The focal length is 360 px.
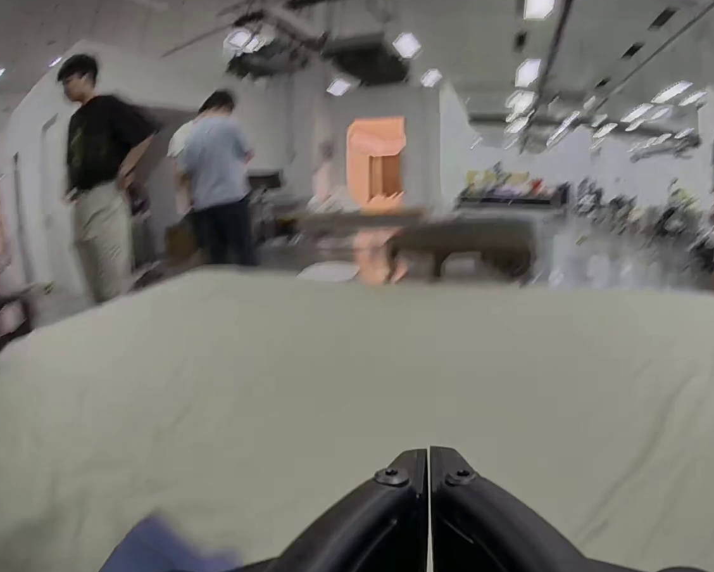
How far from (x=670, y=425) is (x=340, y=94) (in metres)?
7.872

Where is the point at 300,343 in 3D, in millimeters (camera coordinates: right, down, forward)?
(-108, 106, 678)

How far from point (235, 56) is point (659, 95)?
8.540 meters

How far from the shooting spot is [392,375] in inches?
21.00

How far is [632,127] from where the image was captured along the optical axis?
18.141ft

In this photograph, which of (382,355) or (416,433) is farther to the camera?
(382,355)

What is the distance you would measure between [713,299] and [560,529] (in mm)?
1008

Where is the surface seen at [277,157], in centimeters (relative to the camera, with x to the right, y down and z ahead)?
(-167.5, -255.8, 695.9)

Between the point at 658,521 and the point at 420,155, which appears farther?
the point at 420,155

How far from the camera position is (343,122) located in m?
7.092

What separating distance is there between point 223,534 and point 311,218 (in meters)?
2.209

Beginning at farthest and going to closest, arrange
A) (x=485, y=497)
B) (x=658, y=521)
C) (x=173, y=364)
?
(x=173, y=364), (x=658, y=521), (x=485, y=497)

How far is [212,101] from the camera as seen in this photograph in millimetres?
2275

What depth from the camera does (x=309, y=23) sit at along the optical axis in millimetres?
4422

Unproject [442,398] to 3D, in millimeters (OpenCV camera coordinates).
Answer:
(110, 152, 456)

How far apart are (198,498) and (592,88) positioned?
9011mm

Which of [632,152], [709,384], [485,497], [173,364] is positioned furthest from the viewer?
[632,152]

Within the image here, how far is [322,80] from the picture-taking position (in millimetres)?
6517

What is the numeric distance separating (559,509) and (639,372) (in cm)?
33.0

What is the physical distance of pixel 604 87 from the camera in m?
5.866

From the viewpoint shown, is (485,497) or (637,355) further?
(637,355)

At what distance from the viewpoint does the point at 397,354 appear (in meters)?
0.601

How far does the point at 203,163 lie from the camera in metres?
2.201
